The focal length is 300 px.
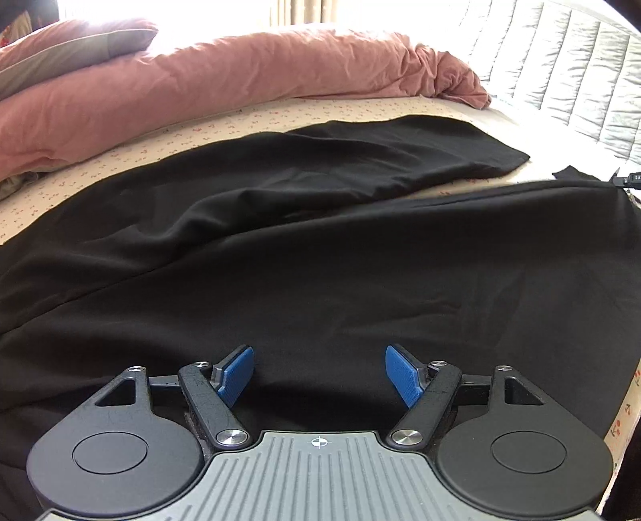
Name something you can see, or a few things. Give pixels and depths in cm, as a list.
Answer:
- pink duvet (200, 88): 41.8 cm

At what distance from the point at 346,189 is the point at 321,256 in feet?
0.303

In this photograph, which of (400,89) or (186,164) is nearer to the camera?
(186,164)

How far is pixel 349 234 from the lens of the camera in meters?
0.213

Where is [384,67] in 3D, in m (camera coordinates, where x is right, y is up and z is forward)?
(0.152, 0.530, 0.614)

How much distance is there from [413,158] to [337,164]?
0.339 ft

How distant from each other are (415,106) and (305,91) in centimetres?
27.1

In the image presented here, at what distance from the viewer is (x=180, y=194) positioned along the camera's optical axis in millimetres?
271

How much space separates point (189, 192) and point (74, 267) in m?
0.141

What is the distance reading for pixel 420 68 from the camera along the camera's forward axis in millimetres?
658

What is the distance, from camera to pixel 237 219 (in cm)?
21.3

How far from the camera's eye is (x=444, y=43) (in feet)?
3.345

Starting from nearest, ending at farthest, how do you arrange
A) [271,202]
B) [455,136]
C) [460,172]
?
[271,202] → [460,172] → [455,136]

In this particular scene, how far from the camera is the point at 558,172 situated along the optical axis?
415 mm

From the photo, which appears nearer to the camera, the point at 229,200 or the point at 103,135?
the point at 229,200

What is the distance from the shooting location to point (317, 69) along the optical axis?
0.525 metres

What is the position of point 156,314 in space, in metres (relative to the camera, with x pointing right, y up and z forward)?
(-0.109, -0.025, 0.168)

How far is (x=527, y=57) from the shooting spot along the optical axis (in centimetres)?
71.3
